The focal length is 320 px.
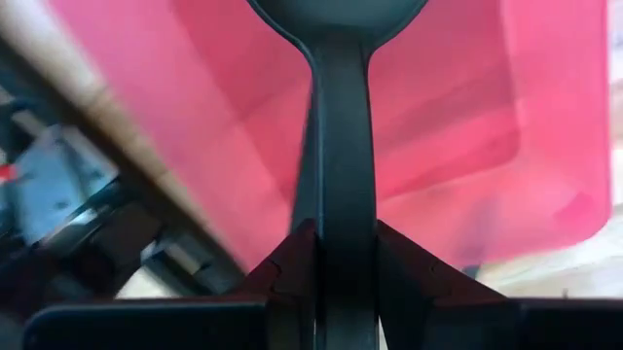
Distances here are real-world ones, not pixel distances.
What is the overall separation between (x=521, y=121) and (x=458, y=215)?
7.9 cm

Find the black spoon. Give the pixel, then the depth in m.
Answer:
(344, 194), 0.084 m

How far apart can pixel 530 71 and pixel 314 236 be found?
16.8 cm

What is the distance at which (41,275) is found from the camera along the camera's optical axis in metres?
0.16

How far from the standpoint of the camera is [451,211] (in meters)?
0.23

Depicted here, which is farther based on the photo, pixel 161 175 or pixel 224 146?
pixel 161 175

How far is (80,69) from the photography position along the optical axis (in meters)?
0.22

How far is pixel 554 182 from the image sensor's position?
21.0cm

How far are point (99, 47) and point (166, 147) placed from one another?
3.05 inches

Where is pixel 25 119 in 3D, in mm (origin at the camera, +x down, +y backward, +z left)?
(-41, -221, 204)

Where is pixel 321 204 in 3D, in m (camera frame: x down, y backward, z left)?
(0.007, -0.084, -0.002)

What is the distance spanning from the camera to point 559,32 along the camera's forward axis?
0.538 ft

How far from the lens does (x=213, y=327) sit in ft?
0.12

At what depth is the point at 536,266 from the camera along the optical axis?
25.1 centimetres

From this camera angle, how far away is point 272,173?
0.24 meters

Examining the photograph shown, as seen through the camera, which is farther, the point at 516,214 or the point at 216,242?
the point at 216,242

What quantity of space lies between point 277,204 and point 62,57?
181 mm

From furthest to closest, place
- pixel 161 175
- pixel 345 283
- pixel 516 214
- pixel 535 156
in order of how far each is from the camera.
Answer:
1. pixel 161 175
2. pixel 516 214
3. pixel 535 156
4. pixel 345 283
